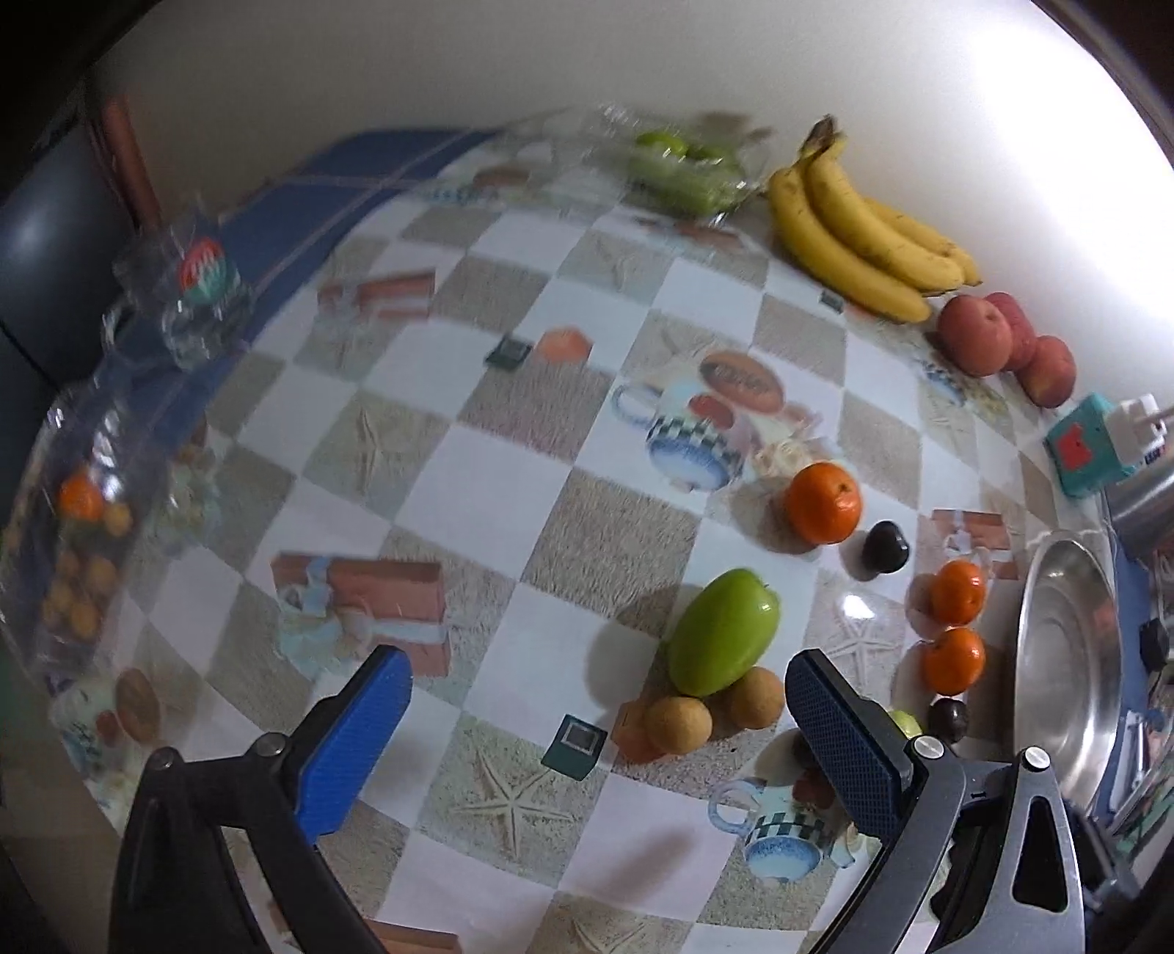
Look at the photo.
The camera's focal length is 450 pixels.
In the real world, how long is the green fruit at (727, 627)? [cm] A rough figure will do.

5 centimetres

